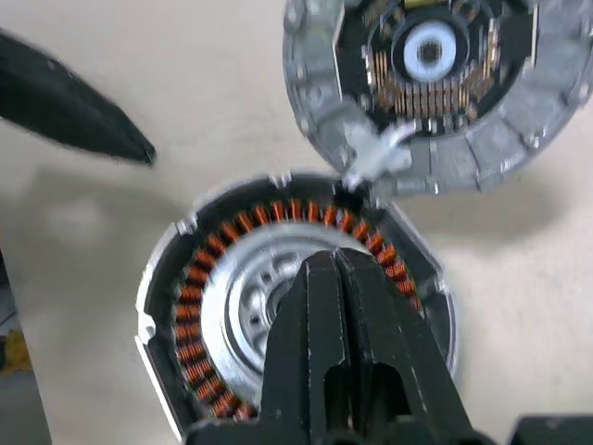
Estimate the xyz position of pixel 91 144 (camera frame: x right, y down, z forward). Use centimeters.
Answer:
(-6.4, -2.5, 11.3)

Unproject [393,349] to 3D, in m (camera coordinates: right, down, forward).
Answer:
(0.017, 0.021, 0.062)

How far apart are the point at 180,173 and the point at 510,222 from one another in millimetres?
149

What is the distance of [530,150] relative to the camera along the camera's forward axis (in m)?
0.11

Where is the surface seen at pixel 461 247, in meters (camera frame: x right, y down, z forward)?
(0.070, 0.010, 0.153)

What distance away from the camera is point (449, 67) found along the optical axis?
0.12 meters

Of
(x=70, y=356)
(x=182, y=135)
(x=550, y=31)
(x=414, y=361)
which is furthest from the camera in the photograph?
(x=182, y=135)

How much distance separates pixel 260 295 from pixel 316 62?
0.254 feet

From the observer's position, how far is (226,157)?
0.17 m

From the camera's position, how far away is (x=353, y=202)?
0.422ft

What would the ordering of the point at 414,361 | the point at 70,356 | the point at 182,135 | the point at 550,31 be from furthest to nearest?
1. the point at 182,135
2. the point at 70,356
3. the point at 550,31
4. the point at 414,361

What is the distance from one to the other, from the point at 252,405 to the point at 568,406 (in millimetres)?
114

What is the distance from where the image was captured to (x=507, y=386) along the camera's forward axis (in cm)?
13.2

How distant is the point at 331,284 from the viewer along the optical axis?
0.08 m

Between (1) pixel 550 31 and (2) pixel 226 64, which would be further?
(2) pixel 226 64

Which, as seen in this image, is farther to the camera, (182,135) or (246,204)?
(182,135)

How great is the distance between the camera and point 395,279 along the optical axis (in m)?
0.12

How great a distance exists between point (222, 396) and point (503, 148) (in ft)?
0.38

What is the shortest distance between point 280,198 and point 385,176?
3.7 cm

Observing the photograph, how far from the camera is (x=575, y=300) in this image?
148 millimetres

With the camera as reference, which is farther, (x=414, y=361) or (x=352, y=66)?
(x=352, y=66)

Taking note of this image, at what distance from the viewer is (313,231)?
0.12m

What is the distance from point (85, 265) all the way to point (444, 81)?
14.9cm
